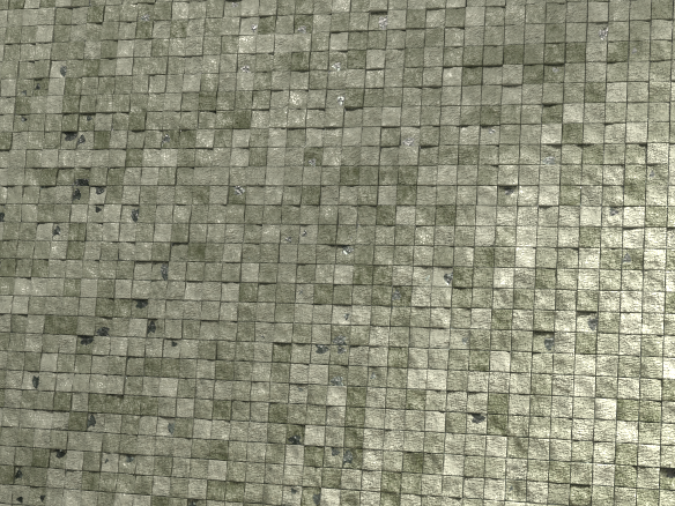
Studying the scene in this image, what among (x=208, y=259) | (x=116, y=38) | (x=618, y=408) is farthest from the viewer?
(x=116, y=38)

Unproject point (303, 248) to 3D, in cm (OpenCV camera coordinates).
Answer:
(-3, 0, 105)

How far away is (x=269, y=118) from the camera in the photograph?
1081mm

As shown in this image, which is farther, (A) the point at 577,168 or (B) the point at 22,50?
(B) the point at 22,50

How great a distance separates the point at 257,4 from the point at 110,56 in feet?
0.58

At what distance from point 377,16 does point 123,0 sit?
30 centimetres

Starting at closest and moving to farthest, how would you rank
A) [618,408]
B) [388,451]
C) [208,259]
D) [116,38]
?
[618,408] → [388,451] → [208,259] → [116,38]

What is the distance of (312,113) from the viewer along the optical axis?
3.50ft

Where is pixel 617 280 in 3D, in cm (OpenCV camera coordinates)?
(27, 3, 94)

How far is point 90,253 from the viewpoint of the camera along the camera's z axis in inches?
44.1

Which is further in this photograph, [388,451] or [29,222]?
[29,222]

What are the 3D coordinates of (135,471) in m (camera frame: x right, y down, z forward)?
(-0.21, 0.23, 1.06)

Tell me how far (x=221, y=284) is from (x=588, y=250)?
380 mm

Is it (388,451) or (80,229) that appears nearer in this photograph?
(388,451)

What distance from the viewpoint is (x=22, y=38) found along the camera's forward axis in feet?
3.91

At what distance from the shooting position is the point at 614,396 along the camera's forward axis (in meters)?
0.92

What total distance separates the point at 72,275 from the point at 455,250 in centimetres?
42

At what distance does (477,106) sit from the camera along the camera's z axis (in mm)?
1013

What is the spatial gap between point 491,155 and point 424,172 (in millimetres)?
70

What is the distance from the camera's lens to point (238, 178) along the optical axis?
1.08m

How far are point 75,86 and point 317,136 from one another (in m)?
0.29

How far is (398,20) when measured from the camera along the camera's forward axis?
1053mm

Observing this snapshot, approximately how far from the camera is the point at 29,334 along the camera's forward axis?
1126 millimetres
